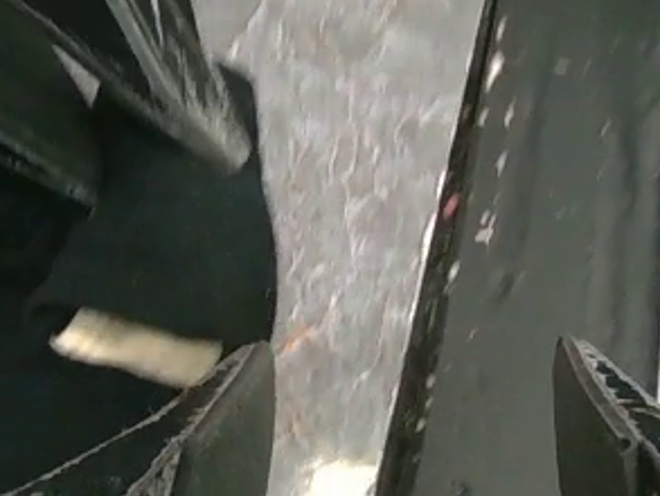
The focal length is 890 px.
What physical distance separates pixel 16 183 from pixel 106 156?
0.113 ft

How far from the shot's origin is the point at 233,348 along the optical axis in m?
0.20

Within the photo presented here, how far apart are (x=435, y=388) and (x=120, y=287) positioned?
8.4 centimetres

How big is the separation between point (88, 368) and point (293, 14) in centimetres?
13.1

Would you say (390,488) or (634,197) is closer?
(390,488)

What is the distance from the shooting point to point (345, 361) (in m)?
0.23

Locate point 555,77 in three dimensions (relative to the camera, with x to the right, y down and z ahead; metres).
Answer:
(0.071, -0.054, 0.273)

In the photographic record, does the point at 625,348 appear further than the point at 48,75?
Yes

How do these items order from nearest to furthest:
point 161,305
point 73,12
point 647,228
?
point 73,12, point 161,305, point 647,228

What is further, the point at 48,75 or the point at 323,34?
the point at 323,34

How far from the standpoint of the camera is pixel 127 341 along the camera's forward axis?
0.636ft

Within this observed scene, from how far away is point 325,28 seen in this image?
0.918 ft

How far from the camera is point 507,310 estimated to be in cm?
23.5

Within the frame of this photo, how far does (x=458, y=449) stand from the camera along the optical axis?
0.713 feet

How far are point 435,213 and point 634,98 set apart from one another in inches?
3.04

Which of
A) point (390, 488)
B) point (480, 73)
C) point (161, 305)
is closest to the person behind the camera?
point (161, 305)

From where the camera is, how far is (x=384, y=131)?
262mm

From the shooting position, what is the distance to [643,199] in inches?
9.95

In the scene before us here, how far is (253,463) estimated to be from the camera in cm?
13.2

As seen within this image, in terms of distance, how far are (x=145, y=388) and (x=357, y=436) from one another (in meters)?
0.05

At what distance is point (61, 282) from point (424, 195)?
105 millimetres

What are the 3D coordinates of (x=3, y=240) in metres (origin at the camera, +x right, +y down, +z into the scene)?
(-0.079, -0.002, 0.226)

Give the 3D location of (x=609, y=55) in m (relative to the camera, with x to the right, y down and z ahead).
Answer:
(0.090, -0.062, 0.277)
